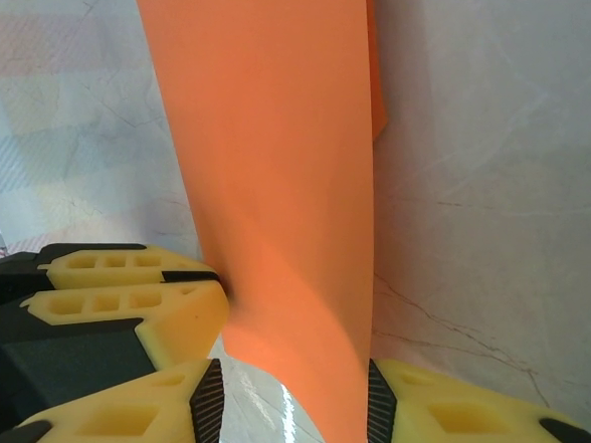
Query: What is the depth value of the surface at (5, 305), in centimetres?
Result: Looks like 12.0 cm.
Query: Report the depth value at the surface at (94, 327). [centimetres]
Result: Roughly 11.3 cm.
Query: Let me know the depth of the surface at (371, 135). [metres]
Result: It's roughly 0.088 m from the lens.
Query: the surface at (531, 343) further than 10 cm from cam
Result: No.
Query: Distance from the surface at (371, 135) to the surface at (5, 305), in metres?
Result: My estimate is 0.121 m.
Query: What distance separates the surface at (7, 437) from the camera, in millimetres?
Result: I'd estimate 57 mm.
